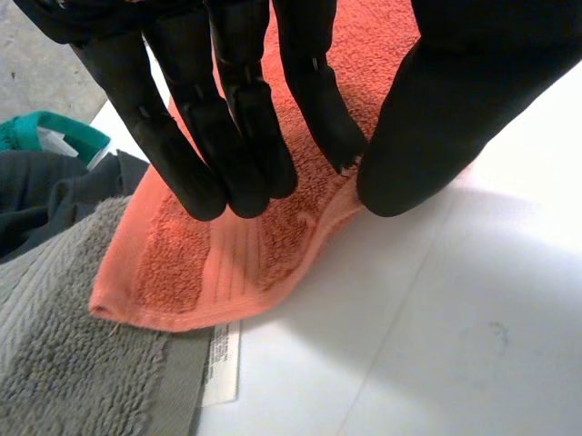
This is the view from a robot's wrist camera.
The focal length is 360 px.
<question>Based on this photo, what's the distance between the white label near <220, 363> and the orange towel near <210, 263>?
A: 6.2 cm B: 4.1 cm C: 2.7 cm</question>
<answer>B</answer>
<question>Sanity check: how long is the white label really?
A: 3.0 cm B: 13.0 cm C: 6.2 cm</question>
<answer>A</answer>
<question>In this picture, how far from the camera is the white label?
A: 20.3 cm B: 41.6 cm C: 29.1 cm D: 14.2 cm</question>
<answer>D</answer>
